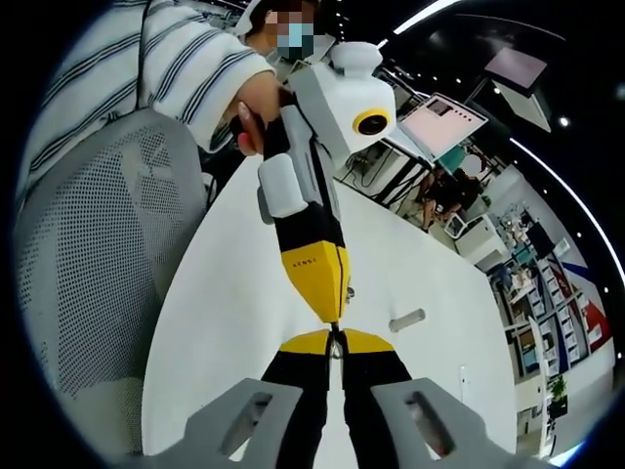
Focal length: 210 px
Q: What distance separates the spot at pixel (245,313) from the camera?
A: Roughly 22.2 centimetres.
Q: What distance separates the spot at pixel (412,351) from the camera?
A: Roughly 31.3 centimetres.
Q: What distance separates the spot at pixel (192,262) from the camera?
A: Roughly 22.0 centimetres.
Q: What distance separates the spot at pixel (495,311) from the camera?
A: Roughly 67.9 centimetres.
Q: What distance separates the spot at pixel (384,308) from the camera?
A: Roughly 34.3 centimetres.
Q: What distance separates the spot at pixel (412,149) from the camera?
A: Roughly 50.4 centimetres.
